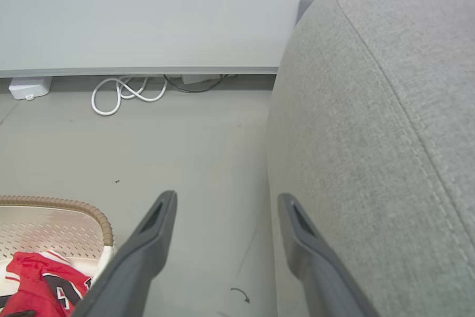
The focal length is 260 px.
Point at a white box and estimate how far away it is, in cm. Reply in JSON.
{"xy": [30, 86], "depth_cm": 65.3}
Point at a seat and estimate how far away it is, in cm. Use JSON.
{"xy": [420, 157], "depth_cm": 12.1}
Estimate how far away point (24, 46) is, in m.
0.571
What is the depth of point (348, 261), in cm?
13.6
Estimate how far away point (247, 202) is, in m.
0.489
